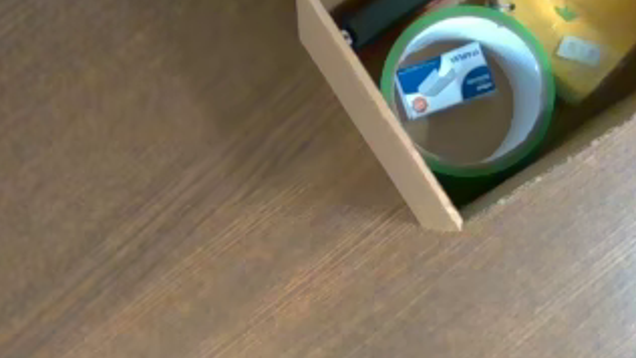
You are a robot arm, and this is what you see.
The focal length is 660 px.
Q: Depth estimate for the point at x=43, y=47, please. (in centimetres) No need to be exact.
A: 39 centimetres
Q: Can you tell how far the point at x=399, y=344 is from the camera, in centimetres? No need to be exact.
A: 38 centimetres
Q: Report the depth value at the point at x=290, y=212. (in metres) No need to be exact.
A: 0.39 metres
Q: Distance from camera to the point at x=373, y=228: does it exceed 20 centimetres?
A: yep
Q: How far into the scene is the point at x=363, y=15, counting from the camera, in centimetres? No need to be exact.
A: 37 centimetres
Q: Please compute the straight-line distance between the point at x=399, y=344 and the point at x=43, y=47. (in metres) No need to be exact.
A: 0.28 metres
